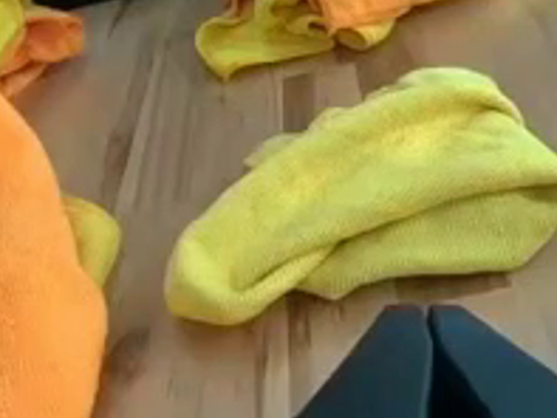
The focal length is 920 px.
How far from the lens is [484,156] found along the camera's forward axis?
355 mm

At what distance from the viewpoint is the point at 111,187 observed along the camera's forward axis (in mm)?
495

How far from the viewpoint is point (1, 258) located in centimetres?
36.6

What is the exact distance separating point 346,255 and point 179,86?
258mm

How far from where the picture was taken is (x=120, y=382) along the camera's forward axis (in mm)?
364

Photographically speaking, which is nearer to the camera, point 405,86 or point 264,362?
point 264,362

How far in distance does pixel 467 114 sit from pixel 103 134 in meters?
0.258

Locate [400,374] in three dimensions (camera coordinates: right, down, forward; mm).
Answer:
(11, 15, 84)

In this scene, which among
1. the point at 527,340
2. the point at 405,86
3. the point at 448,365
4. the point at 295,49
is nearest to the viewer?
the point at 448,365

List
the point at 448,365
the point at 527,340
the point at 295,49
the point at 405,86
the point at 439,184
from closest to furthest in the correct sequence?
the point at 448,365 → the point at 527,340 → the point at 439,184 → the point at 405,86 → the point at 295,49

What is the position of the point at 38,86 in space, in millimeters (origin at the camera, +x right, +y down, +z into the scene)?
(-163, -84, 640)

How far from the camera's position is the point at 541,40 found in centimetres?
51.1

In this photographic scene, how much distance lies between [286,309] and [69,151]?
8.83 inches

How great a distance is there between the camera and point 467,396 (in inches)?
3.22

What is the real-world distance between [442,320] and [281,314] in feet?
0.894

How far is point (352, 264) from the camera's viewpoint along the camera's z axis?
358 millimetres

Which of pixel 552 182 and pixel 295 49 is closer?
pixel 552 182

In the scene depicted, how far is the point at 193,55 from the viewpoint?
621 millimetres

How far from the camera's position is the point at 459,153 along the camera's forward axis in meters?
0.357

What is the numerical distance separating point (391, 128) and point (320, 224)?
51mm

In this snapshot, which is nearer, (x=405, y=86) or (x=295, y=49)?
(x=405, y=86)

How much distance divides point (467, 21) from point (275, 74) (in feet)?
0.403

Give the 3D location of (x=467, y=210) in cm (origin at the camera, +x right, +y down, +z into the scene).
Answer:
(7.5, 0.1, 35.6)
